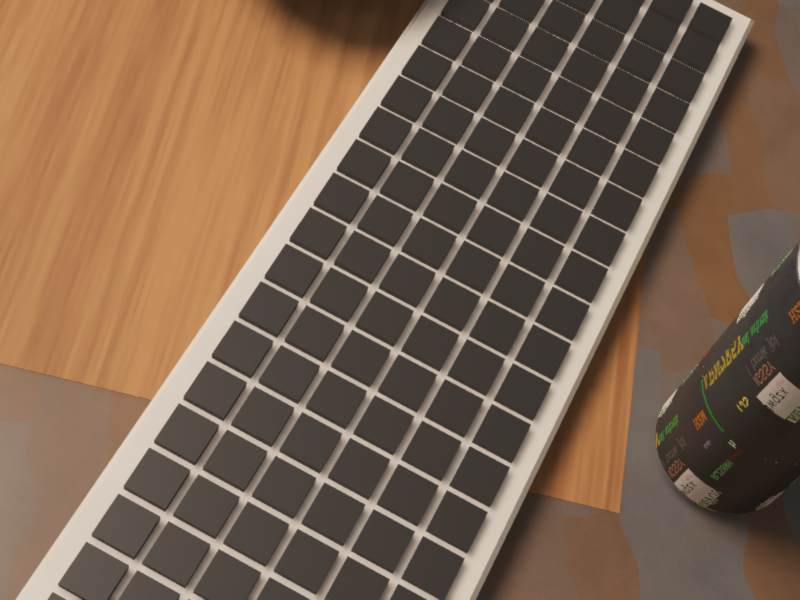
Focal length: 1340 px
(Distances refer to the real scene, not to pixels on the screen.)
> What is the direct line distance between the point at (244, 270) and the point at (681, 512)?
~18 cm
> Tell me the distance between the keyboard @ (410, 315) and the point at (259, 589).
~12 cm
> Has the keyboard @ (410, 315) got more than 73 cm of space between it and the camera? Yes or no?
no
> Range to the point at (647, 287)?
~54 cm
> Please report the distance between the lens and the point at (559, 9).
~58 cm
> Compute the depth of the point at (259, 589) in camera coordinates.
~44 cm
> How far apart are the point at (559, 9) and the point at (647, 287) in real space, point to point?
~13 cm
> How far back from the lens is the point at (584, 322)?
~51 cm
